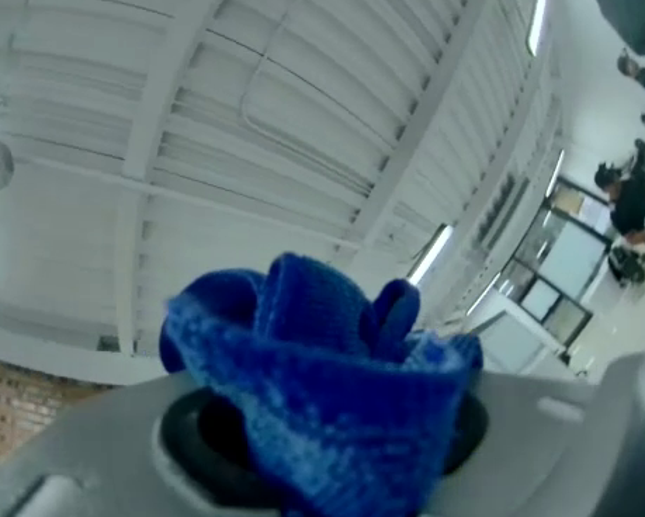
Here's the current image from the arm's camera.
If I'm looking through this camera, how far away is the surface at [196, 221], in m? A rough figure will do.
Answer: About 1.03 m from the camera.
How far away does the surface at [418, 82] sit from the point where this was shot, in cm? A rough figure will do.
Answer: I'd estimate 112 cm.
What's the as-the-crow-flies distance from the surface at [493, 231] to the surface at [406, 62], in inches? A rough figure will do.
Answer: roughly 113 in
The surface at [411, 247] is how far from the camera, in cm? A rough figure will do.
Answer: Close to 220 cm.
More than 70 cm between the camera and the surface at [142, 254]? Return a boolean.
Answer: True
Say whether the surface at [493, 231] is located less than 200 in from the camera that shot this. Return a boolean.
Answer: True
